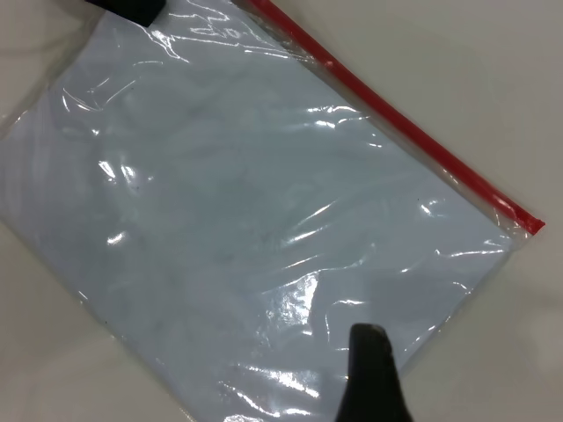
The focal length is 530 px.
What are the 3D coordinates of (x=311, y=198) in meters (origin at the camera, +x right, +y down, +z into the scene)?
(0.023, -0.011, 0.352)

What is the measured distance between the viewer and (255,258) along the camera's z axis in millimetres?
350

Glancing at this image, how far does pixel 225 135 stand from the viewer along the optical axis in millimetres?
365

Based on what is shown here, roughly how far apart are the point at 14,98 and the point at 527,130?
352 mm

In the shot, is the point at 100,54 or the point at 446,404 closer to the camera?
the point at 446,404

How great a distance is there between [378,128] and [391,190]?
0.042 meters

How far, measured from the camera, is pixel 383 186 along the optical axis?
347 mm

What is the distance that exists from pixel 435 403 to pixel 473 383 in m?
0.026

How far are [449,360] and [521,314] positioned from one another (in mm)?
51

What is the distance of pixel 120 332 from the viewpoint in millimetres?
354

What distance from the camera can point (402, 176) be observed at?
0.347 m

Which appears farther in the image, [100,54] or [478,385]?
[100,54]

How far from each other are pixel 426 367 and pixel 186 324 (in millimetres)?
153

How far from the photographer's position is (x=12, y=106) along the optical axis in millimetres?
388

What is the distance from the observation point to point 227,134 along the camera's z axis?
364 millimetres

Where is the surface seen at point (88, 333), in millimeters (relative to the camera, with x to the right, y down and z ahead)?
(-125, 78, 357)

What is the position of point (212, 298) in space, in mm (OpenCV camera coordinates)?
(-42, 54, 350)

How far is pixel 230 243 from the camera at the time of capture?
35.4cm

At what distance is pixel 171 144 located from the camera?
0.368 meters

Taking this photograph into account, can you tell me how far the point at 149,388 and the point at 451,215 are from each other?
8.76 inches
